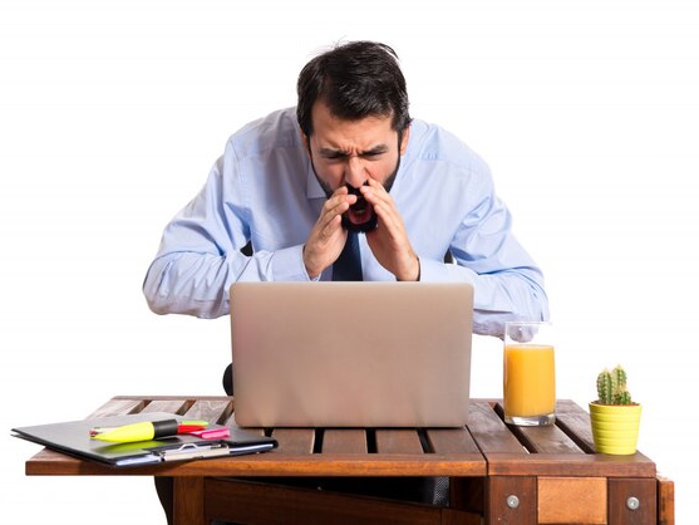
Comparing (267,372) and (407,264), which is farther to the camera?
(407,264)

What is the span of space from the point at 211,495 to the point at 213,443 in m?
0.47

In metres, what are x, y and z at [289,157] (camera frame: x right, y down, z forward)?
(-0.16, -0.28, 3.18)

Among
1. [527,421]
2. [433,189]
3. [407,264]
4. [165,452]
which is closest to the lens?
[165,452]

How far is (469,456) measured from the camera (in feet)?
6.05

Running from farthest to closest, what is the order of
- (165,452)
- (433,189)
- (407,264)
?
1. (433,189)
2. (407,264)
3. (165,452)

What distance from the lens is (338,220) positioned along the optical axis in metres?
2.65

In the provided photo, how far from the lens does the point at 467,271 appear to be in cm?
284

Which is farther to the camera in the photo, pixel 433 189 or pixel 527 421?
pixel 433 189

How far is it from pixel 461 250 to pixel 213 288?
0.70 m

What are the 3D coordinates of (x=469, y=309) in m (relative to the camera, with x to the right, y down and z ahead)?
(0.21, 0.08, 2.03)

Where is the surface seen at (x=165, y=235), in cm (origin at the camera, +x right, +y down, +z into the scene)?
(-48, -7, 307)

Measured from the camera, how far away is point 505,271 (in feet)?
10.1

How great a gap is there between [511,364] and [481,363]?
5.72 ft

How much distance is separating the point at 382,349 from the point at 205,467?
399 millimetres

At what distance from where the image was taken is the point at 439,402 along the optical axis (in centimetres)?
206

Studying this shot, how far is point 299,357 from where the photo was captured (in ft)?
6.67

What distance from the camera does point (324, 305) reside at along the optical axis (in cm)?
201

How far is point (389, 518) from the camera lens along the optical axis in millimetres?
2180

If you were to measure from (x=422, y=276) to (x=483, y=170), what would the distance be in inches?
25.7

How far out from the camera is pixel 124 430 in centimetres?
184

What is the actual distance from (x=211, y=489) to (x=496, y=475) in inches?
26.7
